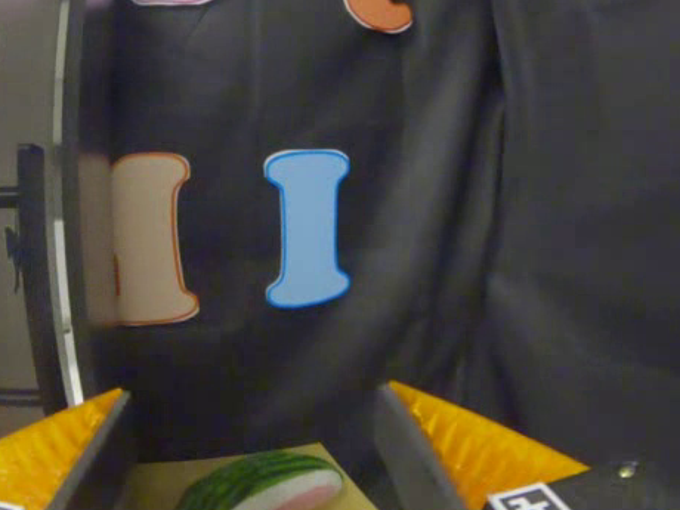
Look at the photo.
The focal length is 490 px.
Work out how far pixel column 583, row 36 is from the camera's viewpoint.
~31.9 in.
If you measured from the camera, would pixel column 444, row 53 or pixel column 407, row 454 be closer?
Pixel column 407, row 454.
I'd like to know the distance between pixel column 612, row 212 and pixel column 583, row 36.
~16.2 in.
Pixel column 612, row 212 and pixel column 460, row 36: which of them is farther from the lens?
Pixel column 460, row 36.
Depth reading at pixel column 213, row 441?
~34.4 in.
how far pixel column 460, row 36 from pixel column 444, row 53
~3.0 in.
quick q: pixel column 314, row 187 under 70 in from the cam? (yes/no)
Yes.
